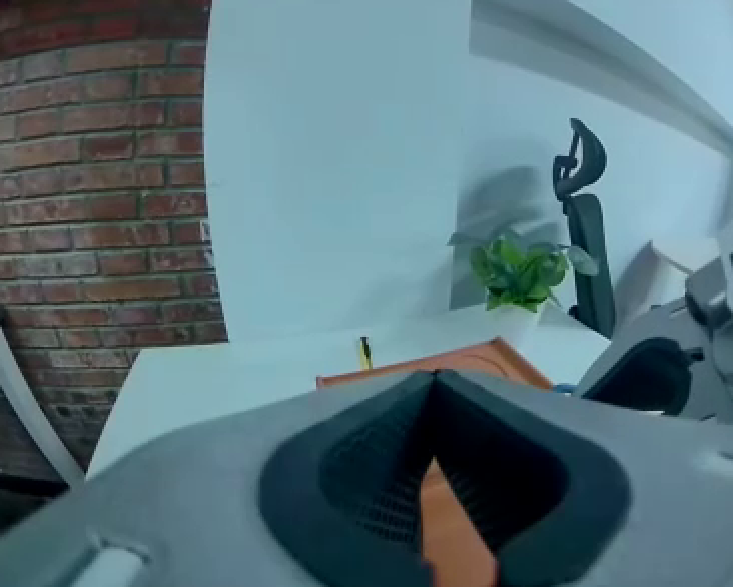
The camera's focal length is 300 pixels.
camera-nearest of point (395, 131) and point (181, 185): point (395, 131)
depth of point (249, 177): 426 mm
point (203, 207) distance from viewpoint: 605 mm
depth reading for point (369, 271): 539 mm
